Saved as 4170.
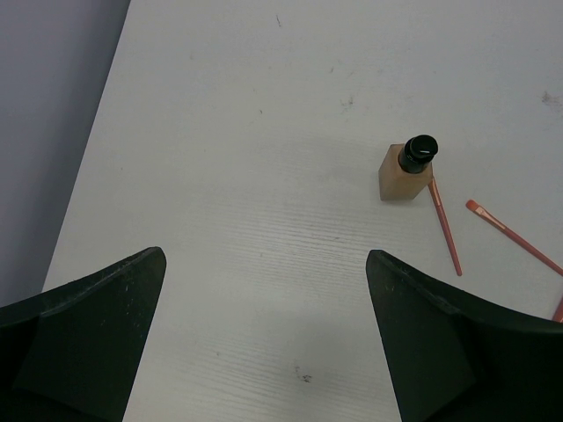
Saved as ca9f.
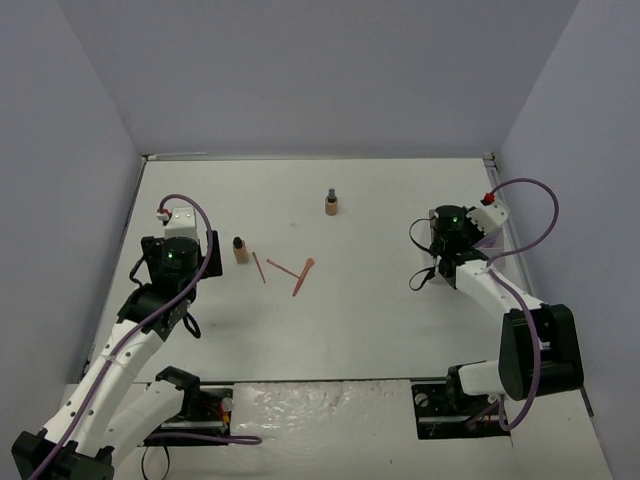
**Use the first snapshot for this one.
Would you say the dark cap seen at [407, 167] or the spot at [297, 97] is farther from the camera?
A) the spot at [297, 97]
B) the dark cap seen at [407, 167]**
A

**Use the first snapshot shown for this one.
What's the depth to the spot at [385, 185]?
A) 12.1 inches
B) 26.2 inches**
A

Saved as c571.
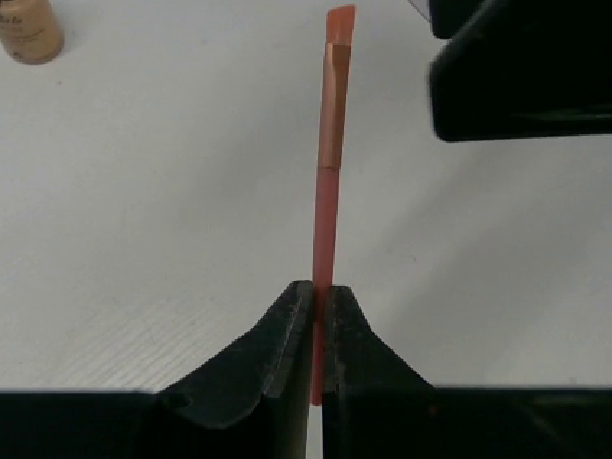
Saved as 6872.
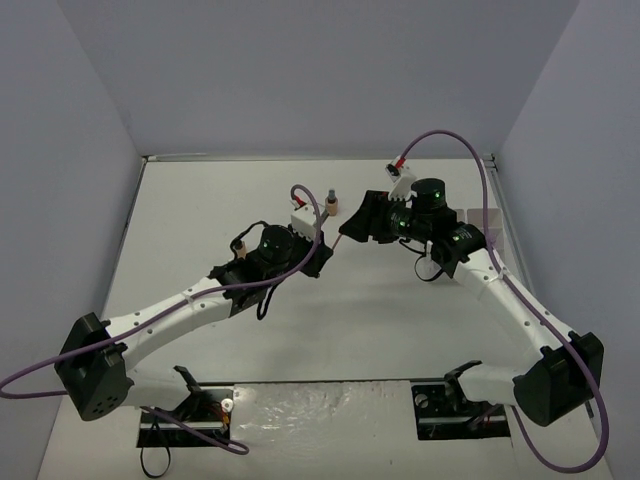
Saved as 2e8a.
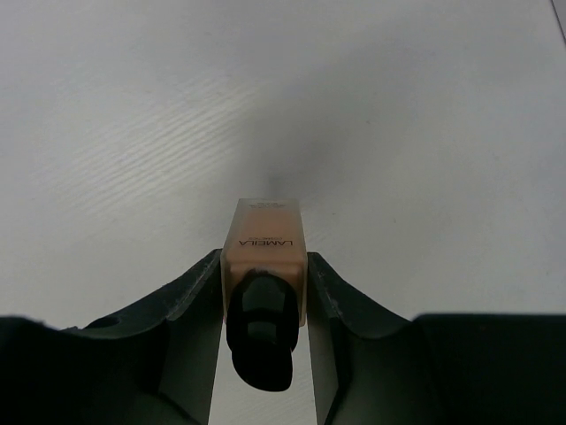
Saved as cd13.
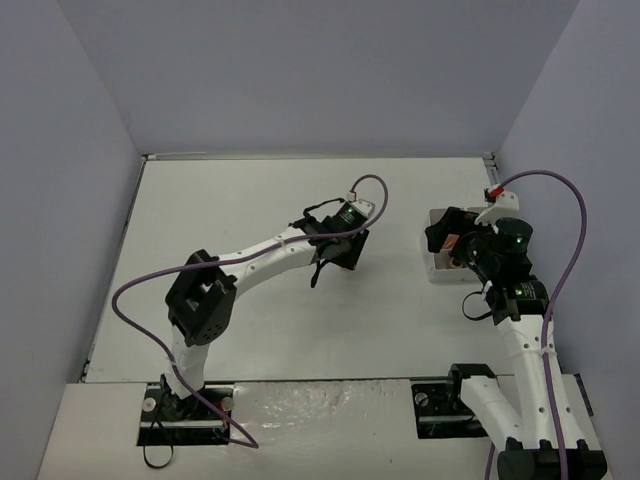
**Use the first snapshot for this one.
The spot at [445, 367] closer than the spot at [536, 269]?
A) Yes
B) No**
A

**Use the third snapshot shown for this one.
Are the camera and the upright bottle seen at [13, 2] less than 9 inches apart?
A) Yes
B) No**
B

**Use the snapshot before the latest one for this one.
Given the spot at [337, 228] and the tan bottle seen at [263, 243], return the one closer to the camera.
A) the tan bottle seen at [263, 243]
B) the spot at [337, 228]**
A

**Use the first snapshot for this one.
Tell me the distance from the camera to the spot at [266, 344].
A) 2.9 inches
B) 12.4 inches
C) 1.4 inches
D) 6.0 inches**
B

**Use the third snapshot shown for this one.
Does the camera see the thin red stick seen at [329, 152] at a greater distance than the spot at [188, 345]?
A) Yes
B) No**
B

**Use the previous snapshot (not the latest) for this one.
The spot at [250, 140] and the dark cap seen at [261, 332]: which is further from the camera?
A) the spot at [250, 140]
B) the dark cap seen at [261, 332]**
A

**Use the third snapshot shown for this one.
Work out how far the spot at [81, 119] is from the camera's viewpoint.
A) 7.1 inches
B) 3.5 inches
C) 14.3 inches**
C

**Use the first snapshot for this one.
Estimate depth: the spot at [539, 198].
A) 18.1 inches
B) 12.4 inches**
B

